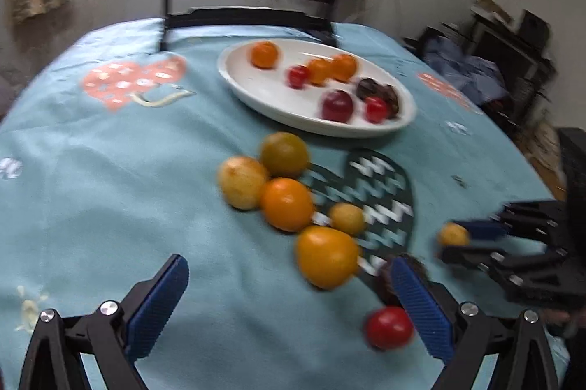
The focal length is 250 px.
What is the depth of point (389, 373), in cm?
11.8
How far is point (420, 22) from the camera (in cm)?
112.1
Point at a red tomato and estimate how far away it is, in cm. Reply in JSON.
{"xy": [388, 327], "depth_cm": 12.2}
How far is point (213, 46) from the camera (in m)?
0.373
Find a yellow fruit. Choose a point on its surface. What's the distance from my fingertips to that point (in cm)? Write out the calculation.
Where the fingertips would meet: at (288, 249), depth ~ 13.1 cm
Yellow fruit: at (242, 181), depth ~ 16.9 cm
Forward = object depth - fingertip depth = 16.9 - 13.1 = 3.8 cm
Right of the fingertips ~ -3.1 cm
Down from the fingertips ~ -3.6 cm
Straight-line distance = sqrt(forward**2 + right**2 + down**2) = sqrt(3.8**2 + (-3.1)**2 + (-3.6)**2) = 6.1 cm
